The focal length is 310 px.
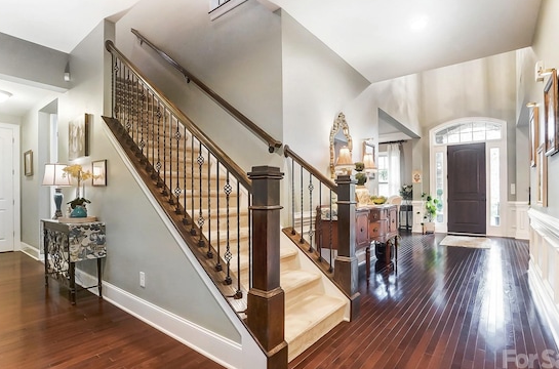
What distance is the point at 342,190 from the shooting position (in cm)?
271

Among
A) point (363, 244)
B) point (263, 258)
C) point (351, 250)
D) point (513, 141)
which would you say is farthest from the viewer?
point (513, 141)

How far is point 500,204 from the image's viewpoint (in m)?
7.34

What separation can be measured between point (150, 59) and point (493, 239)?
26.0ft

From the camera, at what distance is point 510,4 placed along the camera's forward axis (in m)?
3.03

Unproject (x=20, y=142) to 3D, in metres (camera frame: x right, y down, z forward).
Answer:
(-4.93, -0.78, 5.89)

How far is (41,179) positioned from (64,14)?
3000mm

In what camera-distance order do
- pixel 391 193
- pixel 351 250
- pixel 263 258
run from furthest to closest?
pixel 391 193 → pixel 351 250 → pixel 263 258

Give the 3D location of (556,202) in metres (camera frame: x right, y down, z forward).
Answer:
(2.18, 0.14, 2.41)

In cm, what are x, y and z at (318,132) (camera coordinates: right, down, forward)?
(48, -63, 377)

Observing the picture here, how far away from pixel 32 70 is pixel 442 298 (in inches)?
213

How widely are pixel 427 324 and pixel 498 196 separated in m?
6.32

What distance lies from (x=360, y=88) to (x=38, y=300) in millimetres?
4904

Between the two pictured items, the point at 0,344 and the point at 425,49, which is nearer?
the point at 0,344

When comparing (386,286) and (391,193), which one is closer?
(386,286)

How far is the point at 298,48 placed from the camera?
3.43 metres

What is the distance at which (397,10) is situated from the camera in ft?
10.3

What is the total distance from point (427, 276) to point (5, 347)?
436cm

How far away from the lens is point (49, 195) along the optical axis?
5.12m

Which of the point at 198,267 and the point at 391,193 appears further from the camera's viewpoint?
the point at 391,193

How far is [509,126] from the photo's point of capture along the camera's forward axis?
730 centimetres

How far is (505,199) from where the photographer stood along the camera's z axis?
727 cm

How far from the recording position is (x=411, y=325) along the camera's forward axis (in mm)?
2567
